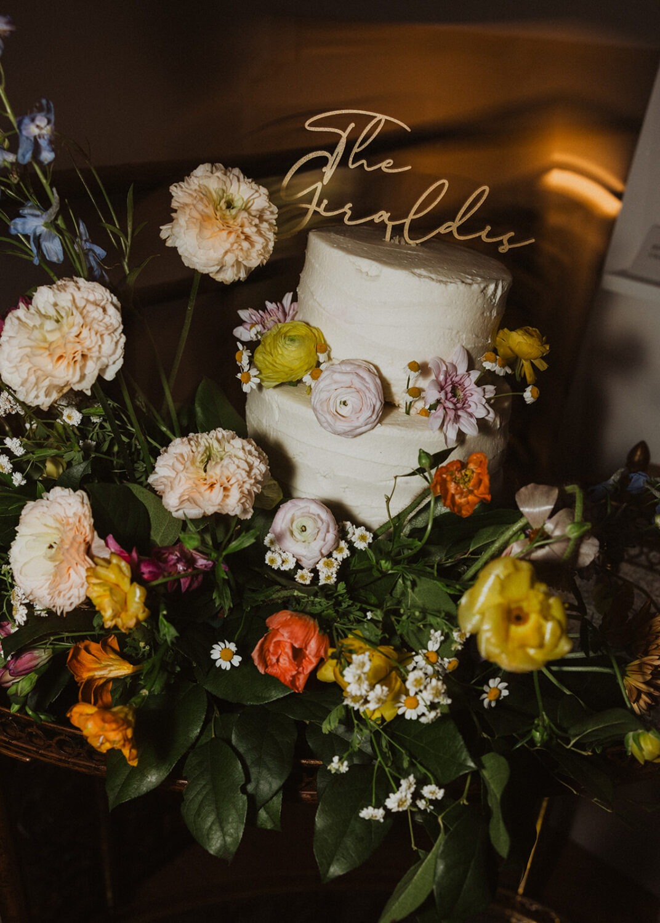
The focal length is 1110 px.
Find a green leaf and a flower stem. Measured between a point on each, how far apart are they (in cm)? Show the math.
Green leaf: at (157, 742), depth ≈ 72.4 cm
Flower stem: at (184, 331), depth ≈ 76.6 cm
Difference across the image ≈ 27.4 cm
Depth difference = 76.6 − 72.4 = 4.2 cm
Straight-line distance = √(difference across the image² + depth difference²) = √(27.4² + 4.2²) = 27.7 cm
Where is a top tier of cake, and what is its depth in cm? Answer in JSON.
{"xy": [398, 300], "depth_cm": 78.8}
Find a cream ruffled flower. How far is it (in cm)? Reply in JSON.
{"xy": [55, 549], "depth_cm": 68.8}
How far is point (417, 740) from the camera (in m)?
0.708
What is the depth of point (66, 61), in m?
1.034
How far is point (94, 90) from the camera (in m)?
1.065
